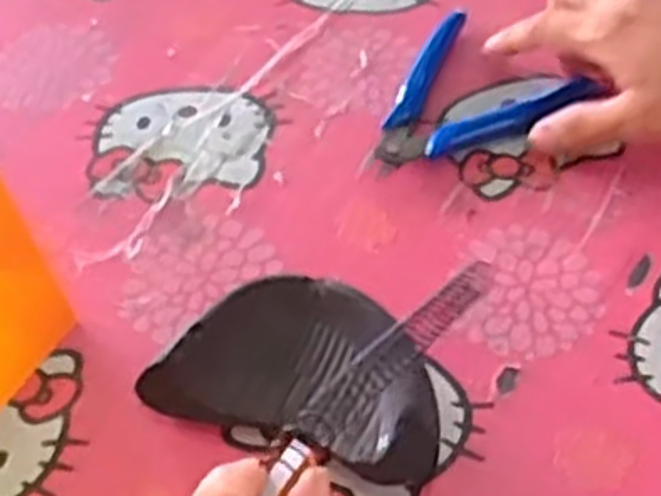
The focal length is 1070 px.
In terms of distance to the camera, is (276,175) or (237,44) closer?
(276,175)

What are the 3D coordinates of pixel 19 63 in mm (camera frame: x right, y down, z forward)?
(-155, -92, 539)

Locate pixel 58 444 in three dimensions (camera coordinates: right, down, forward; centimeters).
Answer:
(-9.8, 7.1, 39.3)

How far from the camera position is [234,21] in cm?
55.9

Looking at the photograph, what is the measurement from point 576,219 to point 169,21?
238 mm

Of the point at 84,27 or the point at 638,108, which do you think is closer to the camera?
the point at 638,108

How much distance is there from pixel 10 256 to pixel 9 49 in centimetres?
19.0

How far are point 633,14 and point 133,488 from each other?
0.278 m

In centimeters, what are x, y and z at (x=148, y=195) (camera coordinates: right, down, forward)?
(-8.0, -2.3, 47.5)

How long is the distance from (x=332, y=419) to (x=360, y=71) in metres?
0.209

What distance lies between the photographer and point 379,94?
515mm

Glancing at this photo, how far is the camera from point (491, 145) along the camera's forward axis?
48.7 cm

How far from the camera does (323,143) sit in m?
0.493

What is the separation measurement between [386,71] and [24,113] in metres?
0.174

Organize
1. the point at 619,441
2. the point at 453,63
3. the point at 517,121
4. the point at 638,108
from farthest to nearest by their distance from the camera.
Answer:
the point at 453,63 > the point at 517,121 > the point at 638,108 > the point at 619,441

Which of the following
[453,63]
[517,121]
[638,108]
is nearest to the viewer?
[638,108]

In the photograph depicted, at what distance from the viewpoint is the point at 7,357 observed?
40.2cm

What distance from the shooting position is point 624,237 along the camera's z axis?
1.479 ft

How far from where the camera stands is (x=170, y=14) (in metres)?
0.563

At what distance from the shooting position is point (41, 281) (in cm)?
40.8

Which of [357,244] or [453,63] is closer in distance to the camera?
[357,244]

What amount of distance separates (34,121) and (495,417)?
0.260 m

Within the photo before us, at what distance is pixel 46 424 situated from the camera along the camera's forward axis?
399mm
